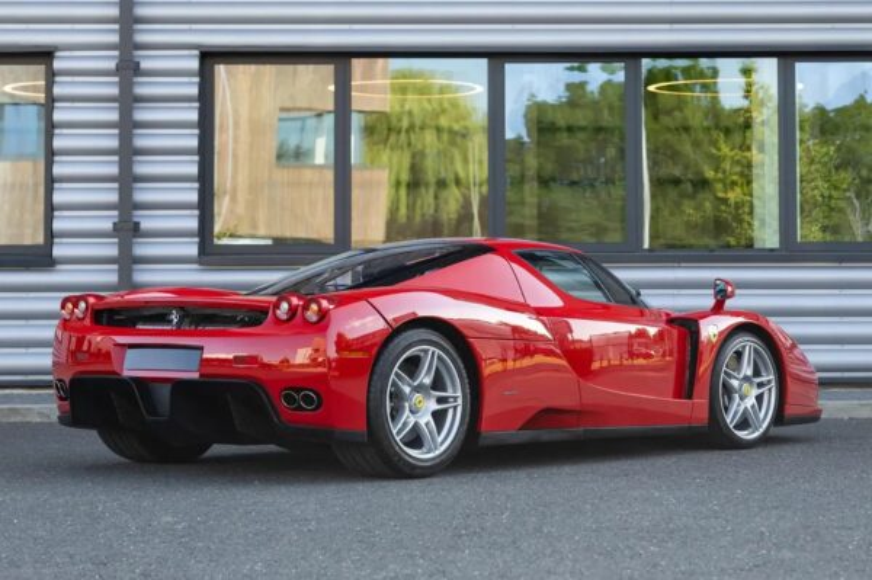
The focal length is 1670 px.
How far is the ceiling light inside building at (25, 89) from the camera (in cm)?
1296.5
